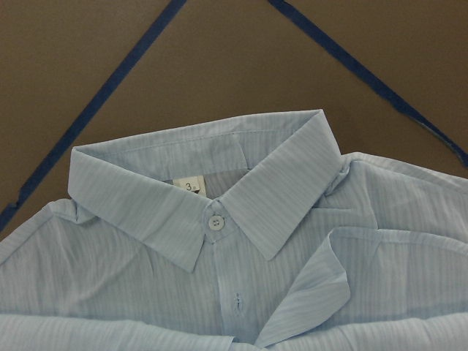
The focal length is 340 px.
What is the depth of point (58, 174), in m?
0.278
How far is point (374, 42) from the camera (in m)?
0.265
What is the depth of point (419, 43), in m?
0.263
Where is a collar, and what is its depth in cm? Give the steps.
Pixel: (288, 149)
Opposite edges: (92, 213), (336, 174)
Size in the image = √((336 − 92)² + (213 − 174)²) = 247 px
Physical size ≈ 19.7 cm
Distance from the camera = focal length × physical size ÷ size in the image = 340 × 19.7 ÷ 247 = 27.1 cm
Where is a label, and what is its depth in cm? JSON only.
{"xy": [194, 184], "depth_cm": 27.2}
